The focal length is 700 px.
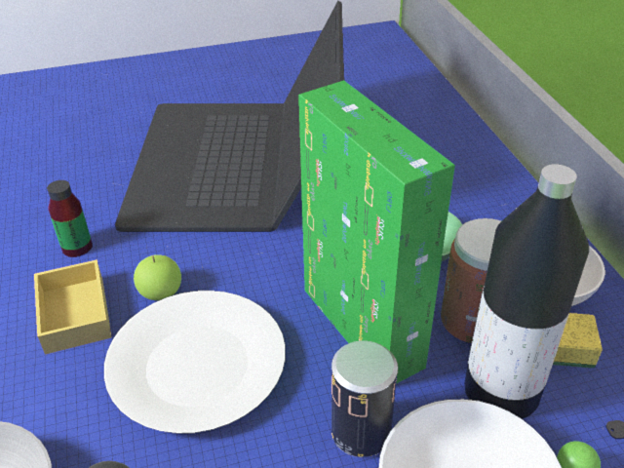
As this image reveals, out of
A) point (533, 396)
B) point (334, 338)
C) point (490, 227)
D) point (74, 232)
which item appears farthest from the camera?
point (74, 232)

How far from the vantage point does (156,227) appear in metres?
1.04

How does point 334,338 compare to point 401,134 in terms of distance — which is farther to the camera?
point 334,338

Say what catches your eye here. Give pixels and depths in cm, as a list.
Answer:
- bottle (527, 296): 66.7 cm
- can (363, 397): 68.7 cm

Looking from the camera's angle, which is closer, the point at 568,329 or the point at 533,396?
the point at 533,396

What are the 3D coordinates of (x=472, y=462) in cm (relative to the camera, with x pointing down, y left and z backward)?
(24.4, -17.1, -75.0)

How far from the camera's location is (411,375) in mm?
843

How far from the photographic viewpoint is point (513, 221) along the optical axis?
0.66 m

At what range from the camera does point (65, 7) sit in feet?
4.54

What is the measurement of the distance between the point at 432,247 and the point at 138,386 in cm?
38.3

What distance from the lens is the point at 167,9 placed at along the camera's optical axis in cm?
144.1

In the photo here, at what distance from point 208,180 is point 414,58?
578 millimetres

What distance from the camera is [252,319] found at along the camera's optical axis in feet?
2.94

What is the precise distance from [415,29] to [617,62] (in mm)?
1821

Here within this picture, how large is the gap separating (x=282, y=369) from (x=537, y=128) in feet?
2.01

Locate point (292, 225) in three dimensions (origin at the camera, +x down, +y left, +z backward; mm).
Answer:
(-12, 30, -1058)

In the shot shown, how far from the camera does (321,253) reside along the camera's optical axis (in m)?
0.86

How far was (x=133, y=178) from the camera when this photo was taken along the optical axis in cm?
113.3
